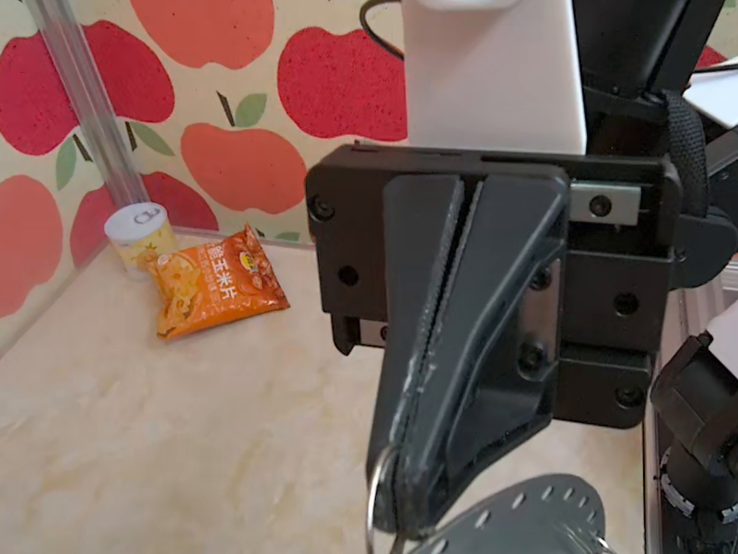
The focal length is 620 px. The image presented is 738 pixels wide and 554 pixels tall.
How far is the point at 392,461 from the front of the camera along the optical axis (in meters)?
0.106

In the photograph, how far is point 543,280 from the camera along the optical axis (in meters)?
0.148

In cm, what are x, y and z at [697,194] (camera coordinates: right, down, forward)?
(13.5, -3.2, 24.3)

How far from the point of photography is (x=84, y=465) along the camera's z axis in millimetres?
621

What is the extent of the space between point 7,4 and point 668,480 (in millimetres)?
855

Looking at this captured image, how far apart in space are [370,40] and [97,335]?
1.478 ft

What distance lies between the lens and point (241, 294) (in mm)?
737

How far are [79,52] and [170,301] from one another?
341 mm

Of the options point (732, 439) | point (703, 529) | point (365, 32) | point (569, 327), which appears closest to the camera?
point (569, 327)

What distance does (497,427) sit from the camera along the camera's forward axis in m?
0.143

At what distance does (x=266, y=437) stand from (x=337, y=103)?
1.252 feet

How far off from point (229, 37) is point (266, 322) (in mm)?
320

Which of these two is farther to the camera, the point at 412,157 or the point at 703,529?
the point at 703,529

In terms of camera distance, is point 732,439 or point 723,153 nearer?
point 723,153

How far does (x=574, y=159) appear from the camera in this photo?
165mm

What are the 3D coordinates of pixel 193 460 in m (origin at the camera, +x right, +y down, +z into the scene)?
(-0.165, 0.165, 0.608)

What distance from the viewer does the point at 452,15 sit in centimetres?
14.8

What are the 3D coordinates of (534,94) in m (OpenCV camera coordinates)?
(0.043, -0.044, 0.157)

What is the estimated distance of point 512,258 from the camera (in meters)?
0.131

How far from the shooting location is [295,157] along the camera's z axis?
0.835 m

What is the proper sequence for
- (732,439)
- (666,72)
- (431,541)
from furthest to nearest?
(732,439)
(666,72)
(431,541)

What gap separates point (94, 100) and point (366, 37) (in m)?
0.397

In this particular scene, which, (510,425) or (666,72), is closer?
(510,425)
